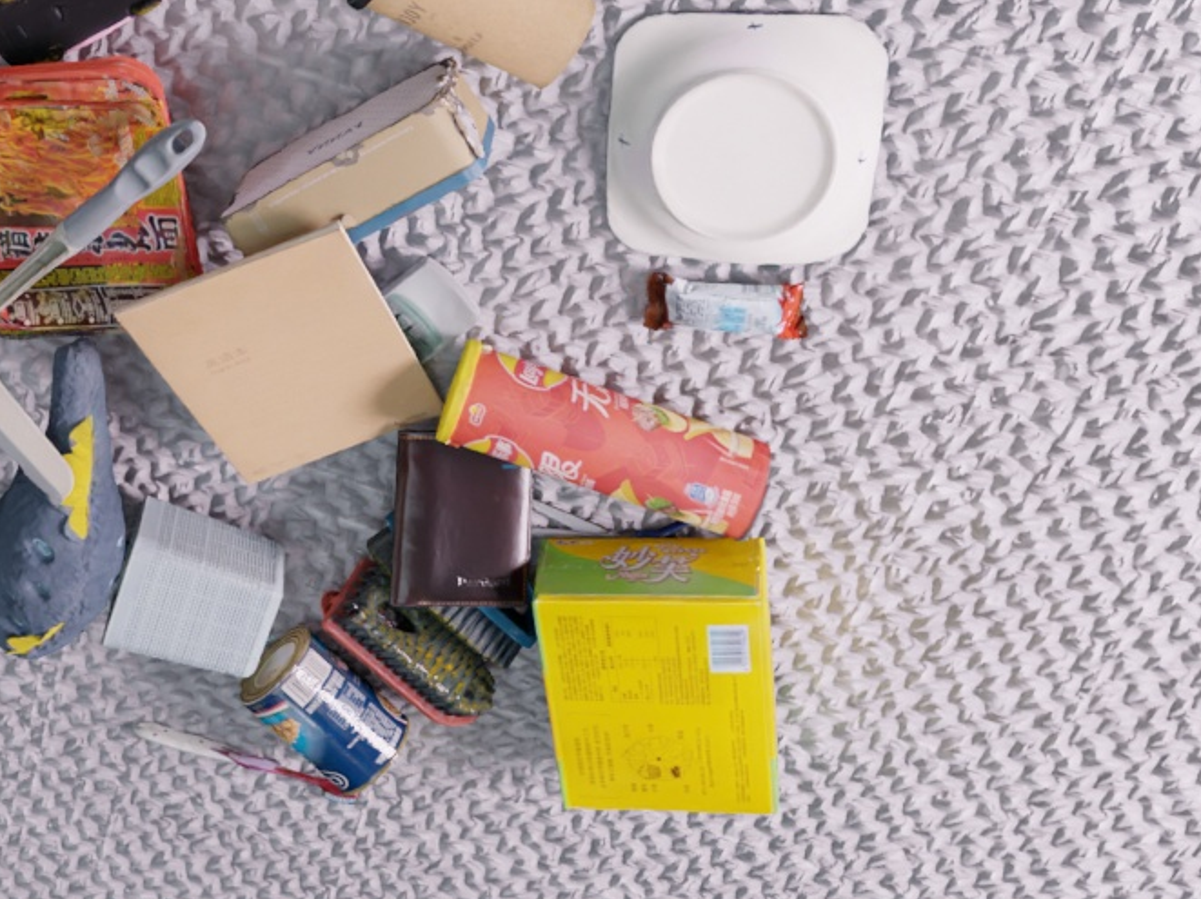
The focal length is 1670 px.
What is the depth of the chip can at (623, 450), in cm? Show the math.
Edges: (448, 386), (762, 497)
Actual span parallel to the image plane ~ 22.0 cm
Span in pixels = sqrt((762 - 448)**2 + (497 - 386)**2) = 333 px
Depth = focal length * actual span / span in pixels = 1670 * 22.0 / 333 = 110.3 cm
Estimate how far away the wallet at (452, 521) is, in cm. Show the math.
Edges: (430, 435), (430, 606)
Actual span parallel to the image plane ~ 11.7 cm
Span in pixels = 606 - 435 = 171 px
Depth = focal length * actual span / span in pixels = 1670 * 11.7 / 171 = 114.3 cm
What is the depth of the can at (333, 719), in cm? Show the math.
Edges: (263, 653), (389, 766)
Actual span parallel to the image plane ~ 12.7 cm
Span in pixels = sqrt((389 - 263)**2 + (766 - 653)**2) = 169 px
Depth = focal length * actual span / span in pixels = 1670 * 12.7 / 169 = 125.5 cm
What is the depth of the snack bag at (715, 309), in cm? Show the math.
Edges: (646, 299), (804, 311)
Actual span parallel to the image plane ~ 10.1 cm
Span in pixels = sqrt((804 - 646)**2 + (311 - 299)**2) = 158 px
Depth = focal length * actual span / span in pixels = 1670 * 10.1 / 158 = 106.8 cm
